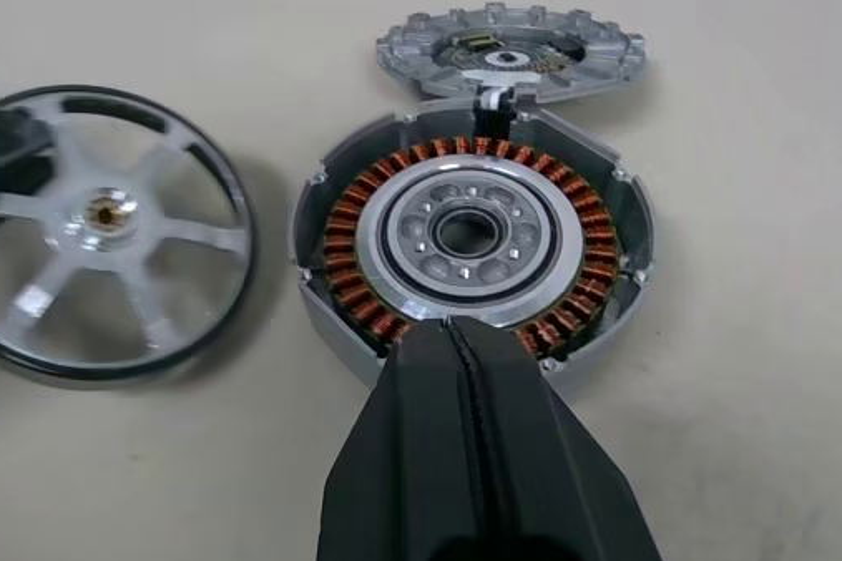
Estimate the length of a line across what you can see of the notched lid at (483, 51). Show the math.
Real span ≈ 8.8 cm
Edge pixels: (376, 44), (644, 62)
Span in the image = √((644 - 376)² + (62 - 44)²) = 269 px
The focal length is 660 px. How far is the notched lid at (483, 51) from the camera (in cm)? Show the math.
Distance = focal length · real span / span in the image = 660 · 8.8 / 269 = 21.6 cm
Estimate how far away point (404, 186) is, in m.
0.18
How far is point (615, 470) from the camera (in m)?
0.07
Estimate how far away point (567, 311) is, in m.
0.16
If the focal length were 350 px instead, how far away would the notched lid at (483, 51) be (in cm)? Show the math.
Distance = focal length · real span / span in the image = 350 · 8.8 / 269 = 11.4 cm
